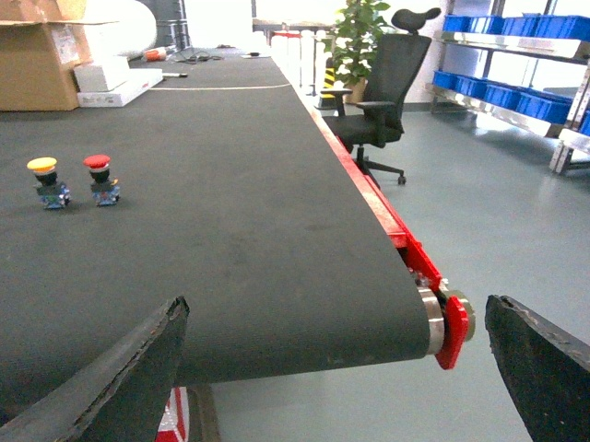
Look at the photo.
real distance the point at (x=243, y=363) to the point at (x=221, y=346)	2.9 cm
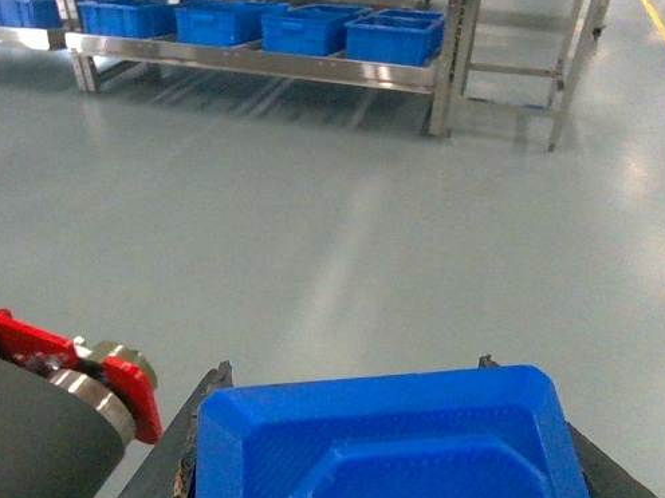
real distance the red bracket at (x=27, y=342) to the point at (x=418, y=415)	43.9 cm
